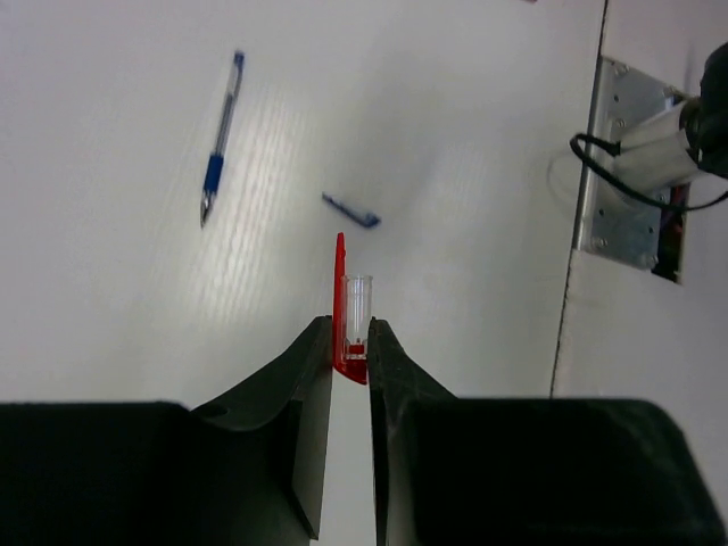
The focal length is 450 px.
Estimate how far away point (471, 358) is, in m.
0.373
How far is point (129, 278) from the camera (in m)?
0.305
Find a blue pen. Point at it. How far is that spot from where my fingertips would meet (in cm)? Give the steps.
Where the fingertips would meet: at (348, 329), depth ≈ 14.9 cm
Blue pen: at (216, 162), depth ≈ 32.5 cm
Ahead = object depth - fingertip depth = 32.5 - 14.9 = 17.6 cm
Right of the fingertips ≈ -10.4 cm
Down from the fingertips ≈ -10.0 cm
Straight-line distance = √(ahead² + right² + down²) = √(17.6² + (-10.4)² + (-10.0)²) = 22.8 cm
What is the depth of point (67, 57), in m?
0.310
